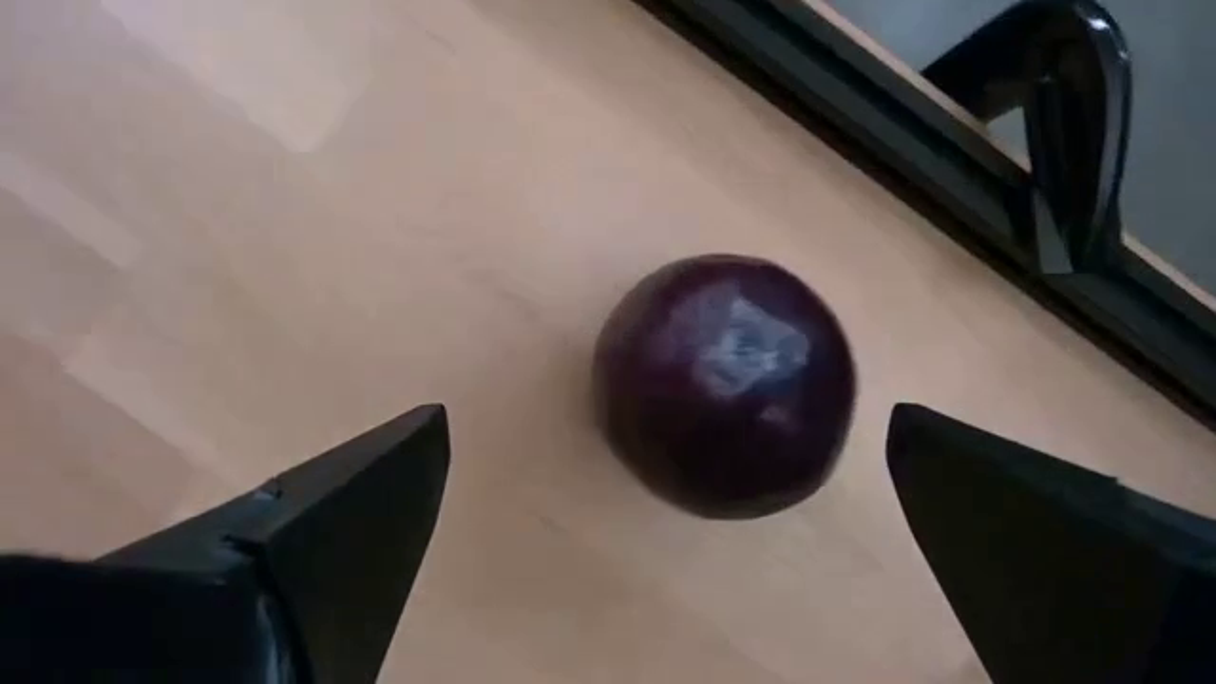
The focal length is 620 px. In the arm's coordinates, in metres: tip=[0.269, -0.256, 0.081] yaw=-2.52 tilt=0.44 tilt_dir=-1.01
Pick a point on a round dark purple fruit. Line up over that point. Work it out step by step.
Round dark purple fruit: pixel (724, 386)
Spot straight below the gripper: (646, 433)
Gap right in the picture ≈ 0.017 m
Gap up in the picture ≈ 0.011 m
Picture right, in the arm's axes = (cos(yaw), sin(yaw)) = (cos(-2.52), sin(-2.52)) = (-0.813, -0.582)
Picture up, in the arm's axes = (-sin(yaw), cos(yaw)) = (0.582, -0.813)
Move = gap right · picture right + gap up · picture up = 0.017 · (-0.813, -0.582) + 0.011 · (0.582, -0.813) = (-0.007, -0.019) m
Goal = tip + move = (0.269, -0.256) + (-0.007, -0.019) = (0.262, -0.275) m
Distance to move = √((-0.007)² + (-0.019)²) = 0.02025 m
Lined up to begin with (within 0.02 m)? 0.02025 ≥ 0.02, so no
